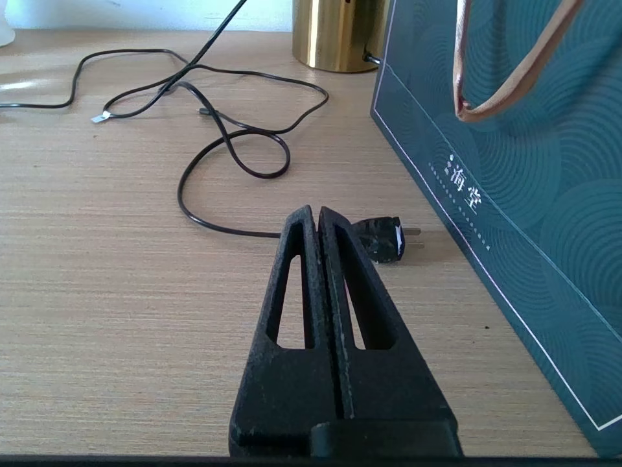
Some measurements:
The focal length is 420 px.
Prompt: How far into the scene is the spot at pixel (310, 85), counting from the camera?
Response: I'd say 0.450 m.

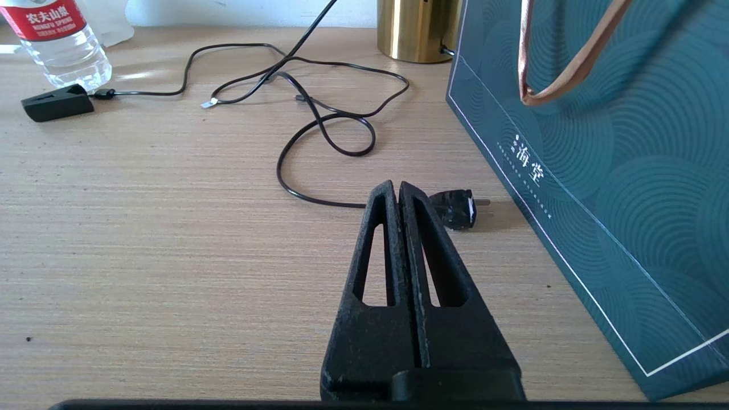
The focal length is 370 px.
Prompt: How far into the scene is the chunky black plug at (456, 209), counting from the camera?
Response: I'd say 0.281 m.

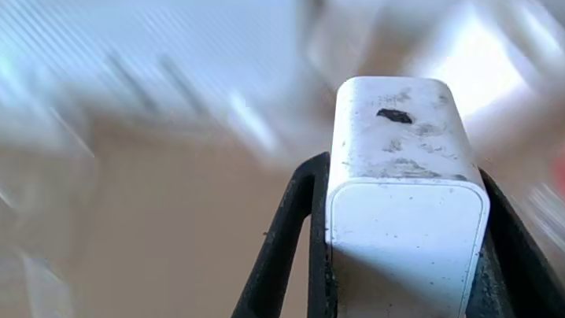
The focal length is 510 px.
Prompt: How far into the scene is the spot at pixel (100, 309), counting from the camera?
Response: I'd say 0.301 m.

